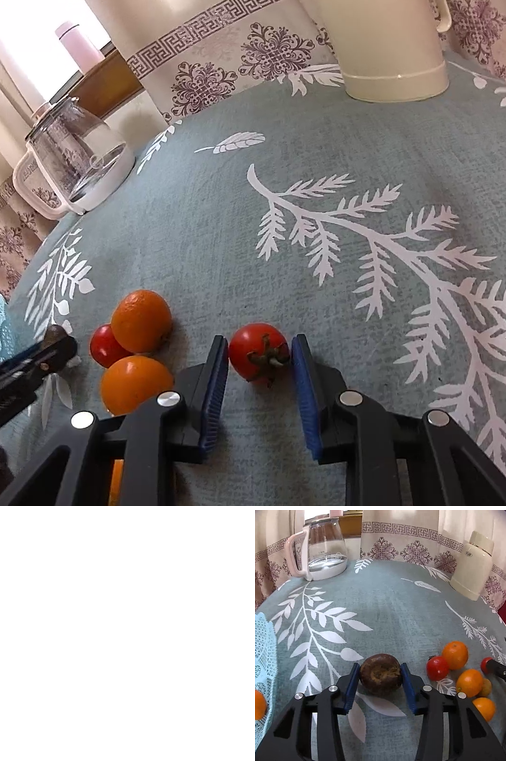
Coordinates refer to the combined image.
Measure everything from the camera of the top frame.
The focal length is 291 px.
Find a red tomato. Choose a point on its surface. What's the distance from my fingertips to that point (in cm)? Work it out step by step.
Where the fingertips would meet: at (262, 349), depth: about 12.9 cm
Red tomato: at (257, 350), depth: about 11.4 cm
Forward = object depth - fingertip depth = 11.4 - 12.9 = -1.5 cm
Right of the fingertips: about -0.2 cm
Down from the fingertips: about -0.4 cm
Distance = sqrt(forward^2 + right^2 + down^2) = sqrt((-1.5)^2 + (-0.2)^2 + (-0.4)^2) = 1.6 cm
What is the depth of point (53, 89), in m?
0.581
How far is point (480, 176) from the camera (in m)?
0.137
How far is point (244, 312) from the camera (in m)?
0.156
